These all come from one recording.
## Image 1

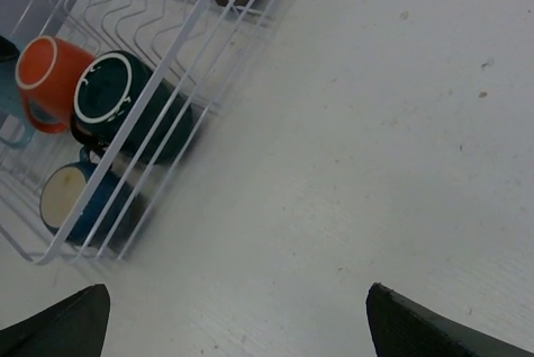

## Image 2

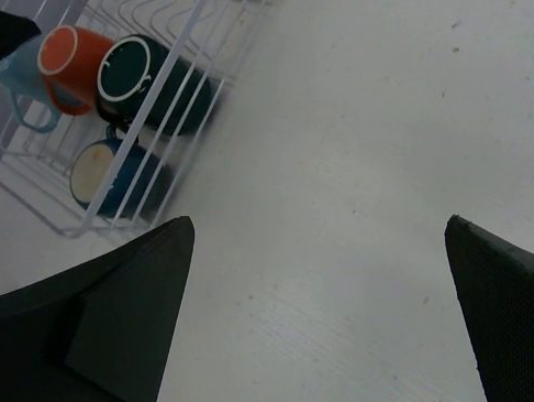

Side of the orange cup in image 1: left.
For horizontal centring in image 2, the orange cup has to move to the right.
